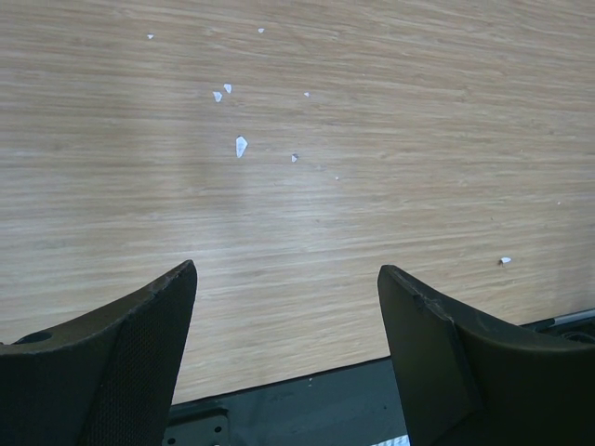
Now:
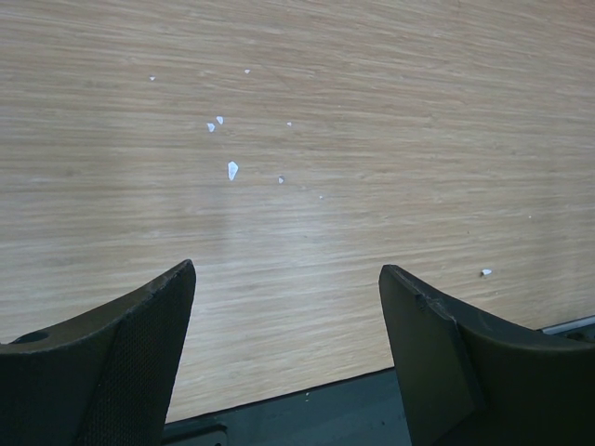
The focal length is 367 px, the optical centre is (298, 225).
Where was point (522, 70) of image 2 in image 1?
[575, 35]
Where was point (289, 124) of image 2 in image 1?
[306, 94]
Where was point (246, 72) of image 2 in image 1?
[260, 31]
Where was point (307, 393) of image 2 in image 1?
[310, 378]
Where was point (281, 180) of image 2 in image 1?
[294, 159]
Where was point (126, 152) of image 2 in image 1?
[121, 124]
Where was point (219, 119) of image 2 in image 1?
[227, 87]
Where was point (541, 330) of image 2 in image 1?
[553, 319]
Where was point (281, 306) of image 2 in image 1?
[288, 292]
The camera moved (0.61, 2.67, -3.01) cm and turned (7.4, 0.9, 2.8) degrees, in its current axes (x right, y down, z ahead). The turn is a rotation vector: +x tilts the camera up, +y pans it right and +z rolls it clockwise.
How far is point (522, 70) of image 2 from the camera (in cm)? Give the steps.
In image 1: (575, 35)
Lens distortion: small
With the camera's turn undone = (575, 35) rotated by (-7.4, -0.9, -2.8) degrees = (543, 81)
Parallax in x = 543 − 522 = 21 px
Pixels from centre = 543 − 298 = 245 px
Depth = (focal length × move right − pixels from centre × move ahead) ÷ parallax = (367 × 0.61 − 245 × (-3.01)) ÷ 21 = (223.87 − (-737.45)) ÷ 21 = 961.32 ÷ 21 = 45.8 cm
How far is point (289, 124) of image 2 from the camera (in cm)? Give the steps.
In image 1: (306, 94)
Lens distortion: small
With the camera's turn undone = (306, 94) rotated by (-7.4, -0.9, -2.8) degrees = (295, 145)
Parallax in y = 145 − 124 = 21 px
Pixels from centre = 145 − 225 = -80 px
Depth = (focal length × move down − pixels from centre × move ahead) ÷ parallax = (367 × 2.67 − (-80) × (-3.01)) ÷ 21 = (979.89 − 240.8) ÷ 21 = 739.09 ÷ 21 = 35.2 cm
